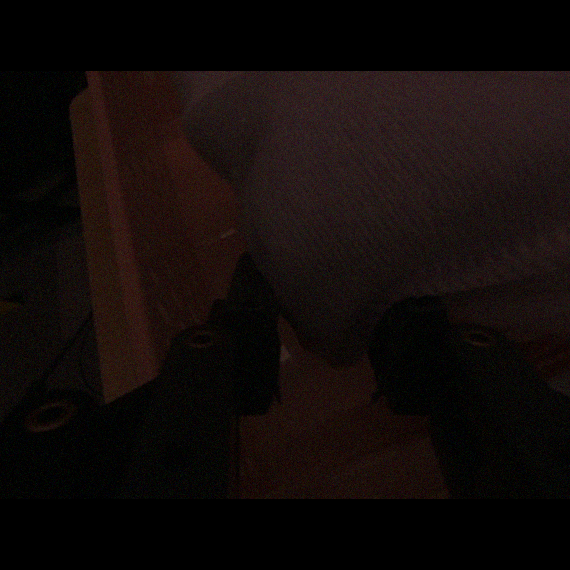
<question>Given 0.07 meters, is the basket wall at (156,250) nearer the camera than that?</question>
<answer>no</answer>
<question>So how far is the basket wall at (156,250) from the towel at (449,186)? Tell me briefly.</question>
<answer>They're about 0.112 meters apart.</answer>
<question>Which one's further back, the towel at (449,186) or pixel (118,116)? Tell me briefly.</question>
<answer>The farther one is pixel (118,116).</answer>
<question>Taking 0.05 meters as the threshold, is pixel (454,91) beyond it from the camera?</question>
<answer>yes</answer>
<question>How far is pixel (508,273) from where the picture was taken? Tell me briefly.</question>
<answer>0.080 meters.</answer>
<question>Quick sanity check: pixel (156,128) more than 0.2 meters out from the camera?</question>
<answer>yes</answer>
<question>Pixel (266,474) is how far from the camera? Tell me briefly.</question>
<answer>Its depth is about 0.157 meters.</answer>
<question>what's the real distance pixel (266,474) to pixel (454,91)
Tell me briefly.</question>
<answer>I get 0.147 meters.</answer>
